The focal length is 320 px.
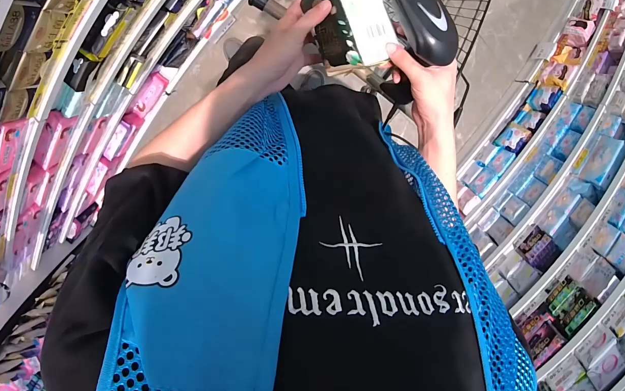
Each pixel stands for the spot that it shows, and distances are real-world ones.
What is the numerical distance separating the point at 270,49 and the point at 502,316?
379 mm

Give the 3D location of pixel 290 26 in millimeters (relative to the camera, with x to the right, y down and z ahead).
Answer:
(-25, -201, 338)

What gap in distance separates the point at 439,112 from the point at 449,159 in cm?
6.6

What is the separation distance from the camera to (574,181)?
2.842 feet

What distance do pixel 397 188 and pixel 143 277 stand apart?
24.2 cm

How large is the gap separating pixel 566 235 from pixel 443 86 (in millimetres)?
963

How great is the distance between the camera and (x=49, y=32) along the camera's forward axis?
13.87 inches

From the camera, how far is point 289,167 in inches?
11.32

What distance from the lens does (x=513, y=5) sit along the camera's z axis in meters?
1.272

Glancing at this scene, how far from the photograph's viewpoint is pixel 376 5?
1.070 ft

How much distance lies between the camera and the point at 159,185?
0.929ft

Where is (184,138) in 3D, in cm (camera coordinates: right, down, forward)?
(-15.0, -6.4, 34.4)

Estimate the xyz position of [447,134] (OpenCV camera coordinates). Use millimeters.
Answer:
(168, -71, 360)

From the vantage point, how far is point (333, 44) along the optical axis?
1.134 ft

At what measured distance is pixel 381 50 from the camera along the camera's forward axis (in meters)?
0.342

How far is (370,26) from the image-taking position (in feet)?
1.072
